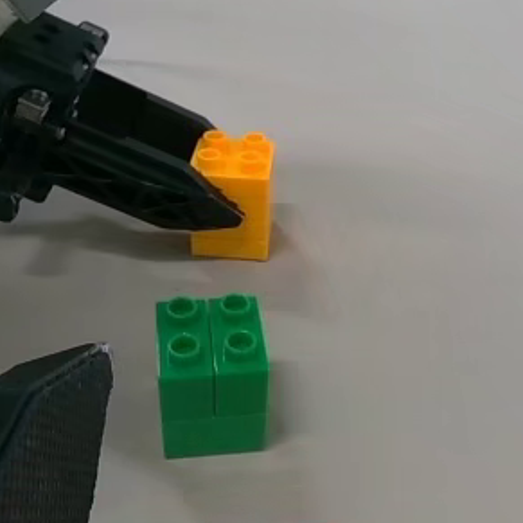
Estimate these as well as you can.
The actual length of the green cube seen at (x=180, y=317) is close to 35mm.
The true width of the green cube seen at (x=180, y=317) is 14mm.
Measured from the camera, the green cube seen at (x=180, y=317) is 200mm away.
